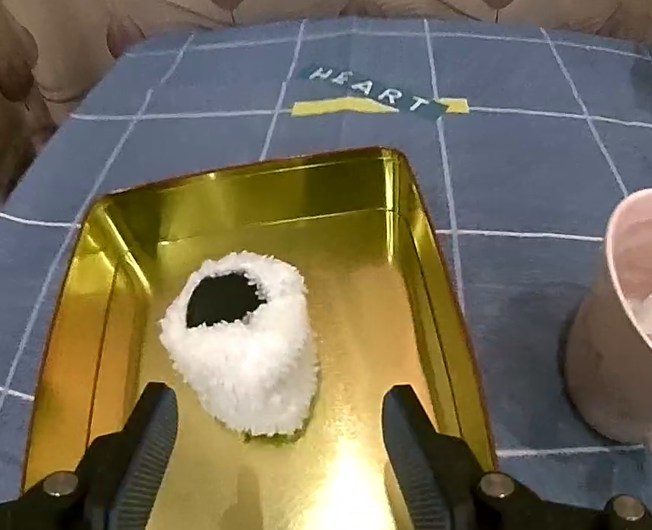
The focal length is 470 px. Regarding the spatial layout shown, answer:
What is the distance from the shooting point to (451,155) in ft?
0.989

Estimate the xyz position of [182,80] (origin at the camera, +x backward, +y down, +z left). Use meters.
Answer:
(-0.396, -0.172, 0.130)

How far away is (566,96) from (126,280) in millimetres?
359

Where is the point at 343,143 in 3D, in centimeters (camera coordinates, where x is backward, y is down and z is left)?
(-31.9, -8.4, -1.3)

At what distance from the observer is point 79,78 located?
48.8 cm

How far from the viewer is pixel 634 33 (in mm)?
398

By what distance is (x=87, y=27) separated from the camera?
1.499 ft

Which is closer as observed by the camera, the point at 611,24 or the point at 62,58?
the point at 611,24

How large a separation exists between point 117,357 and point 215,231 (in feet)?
0.304

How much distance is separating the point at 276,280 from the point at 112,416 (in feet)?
0.365

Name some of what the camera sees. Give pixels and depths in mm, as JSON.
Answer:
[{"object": "white fluffy pouch", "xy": [244, 350], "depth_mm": 178}, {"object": "tablecloth", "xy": [515, 166], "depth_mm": 289}, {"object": "gold tin", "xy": [447, 290], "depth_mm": 180}]

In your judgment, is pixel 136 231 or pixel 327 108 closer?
pixel 136 231

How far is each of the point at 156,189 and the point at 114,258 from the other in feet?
0.157

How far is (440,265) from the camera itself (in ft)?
0.612

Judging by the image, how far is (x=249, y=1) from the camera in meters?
0.438

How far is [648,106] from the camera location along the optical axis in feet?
1.066

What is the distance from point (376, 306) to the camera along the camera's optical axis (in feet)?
0.766

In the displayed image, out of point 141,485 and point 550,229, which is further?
point 550,229
